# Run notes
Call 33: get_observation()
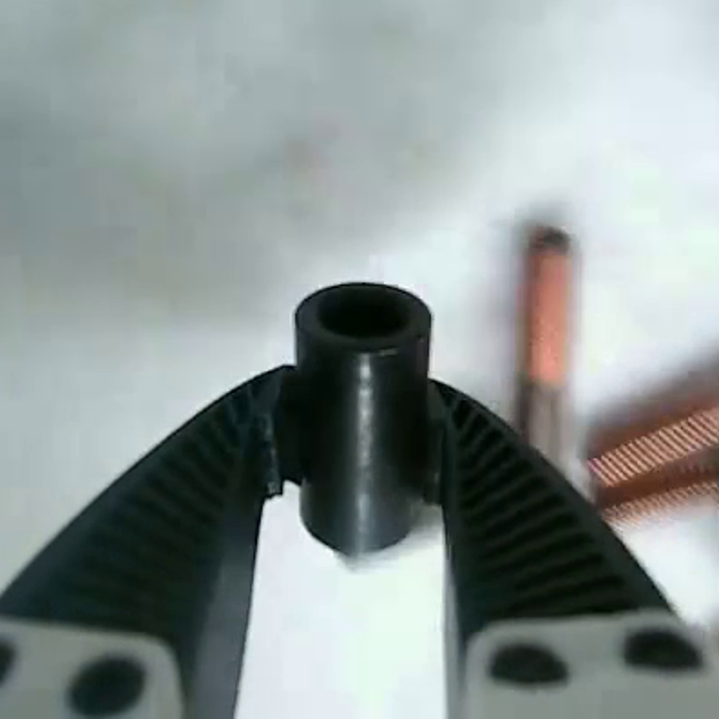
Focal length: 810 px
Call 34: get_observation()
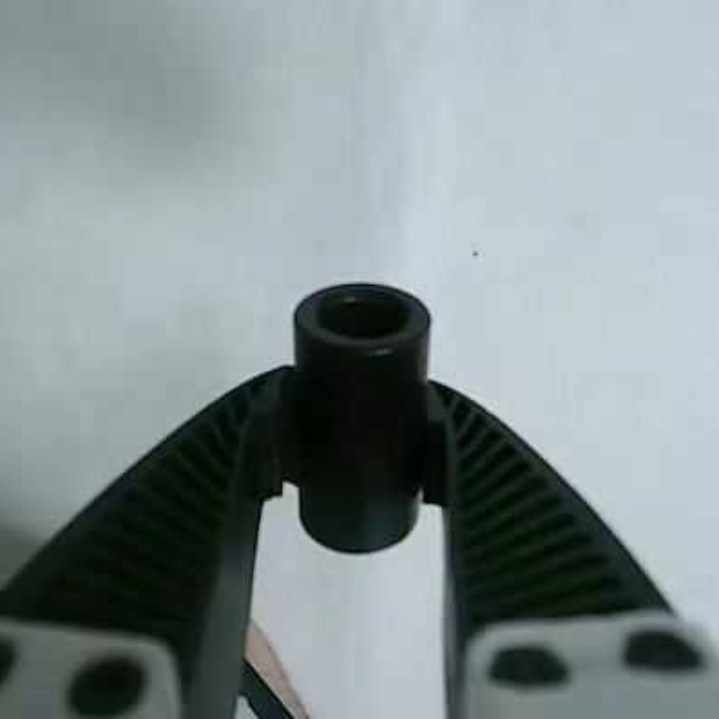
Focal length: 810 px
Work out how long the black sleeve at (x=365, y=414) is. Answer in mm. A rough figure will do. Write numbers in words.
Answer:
Forty-five millimetres
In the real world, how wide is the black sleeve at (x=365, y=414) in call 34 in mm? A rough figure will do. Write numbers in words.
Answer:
Twenty-two millimetres
